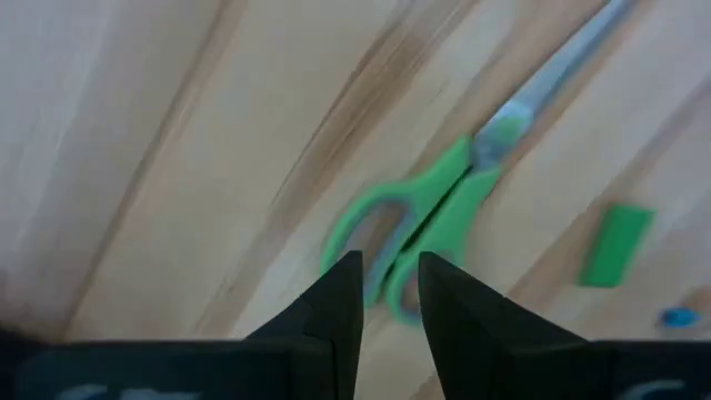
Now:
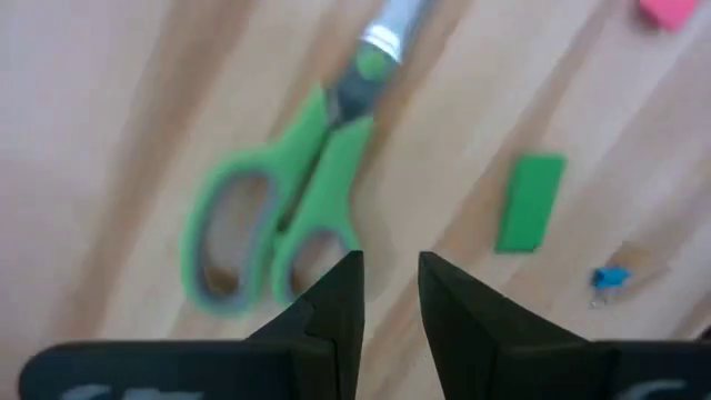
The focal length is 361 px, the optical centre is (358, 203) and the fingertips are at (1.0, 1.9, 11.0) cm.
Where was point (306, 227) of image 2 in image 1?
[425, 249]
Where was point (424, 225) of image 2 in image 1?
[521, 256]
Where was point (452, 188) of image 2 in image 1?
[550, 228]
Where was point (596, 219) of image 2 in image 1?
[672, 265]
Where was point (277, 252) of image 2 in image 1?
[399, 268]
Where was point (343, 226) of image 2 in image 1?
[458, 251]
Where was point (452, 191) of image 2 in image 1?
[550, 231]
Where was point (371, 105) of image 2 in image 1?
[500, 157]
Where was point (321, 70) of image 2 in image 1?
[462, 127]
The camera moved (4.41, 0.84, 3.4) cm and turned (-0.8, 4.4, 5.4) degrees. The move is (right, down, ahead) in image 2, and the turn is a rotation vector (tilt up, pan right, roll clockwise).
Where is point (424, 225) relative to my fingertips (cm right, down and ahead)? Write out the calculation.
In image 1: (521, 256)
Lens distortion: small
Without the rotation = (521, 256) rotated by (0.8, -4.4, -5.4) degrees = (492, 236)
Parallax in x = 492 - 424 = 68 px
Pixels from centre = 492 - 358 = 134 px
Depth = (focal length * move right - pixels from centre * move ahead) / parallax = (361 * 4.41 - 134 * 3.4) / 68 = (1592.01 - 455.6) / 68 = 1136.41 / 68 = 16.7 cm
Right of the camera = (x - centre x) * depth / focal length = (424 - 358) * 16.7 / 361 = 3.1 cm
Down from the camera = (y - centre y) * depth / focal length = (225 - 203) * 16.7 / 361 = 1.0 cm
Offset = (right, down, depth) - fingertips = (3.1, 1.0, 16.7) - (1.0, 1.9, 11.0) = (2.1, -0.9, 5.7) cm
Would the fingertips close on that exact spot? no
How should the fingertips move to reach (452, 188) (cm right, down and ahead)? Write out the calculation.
In image 1: (550, 228)
Lens distortion: small
Without the rotation = (550, 228) rotated by (0.8, -4.4, -5.4) degrees = (517, 206)
Parallax in x = 517 - 452 = 65 px
Pixels from centre = 517 - 358 = 159 px
Depth = (focal length * move right - pixels from centre * move ahead) / parallax = (361 * 4.41 - 159 * 3.4) / 65 = (1592.01 - 540.6) / 65 = 1051.41 / 65 = 16.2 cm
Right of the camera = (x - centre x) * depth / focal length = (452 - 358) * 16.2 / 361 = 4.2 cm
Down from the camera = (y - centre y) * depth / focal length = (188 - 203) * 16.2 / 361 = -0.7 cm
Offset = (right, down, depth) - fingertips = (4.2, -0.7, 16.2) - (1.0, 1.9, 11.0) = (3.2, -2.6, 5.2) cm
Would the fingertips close on that exact spot? no
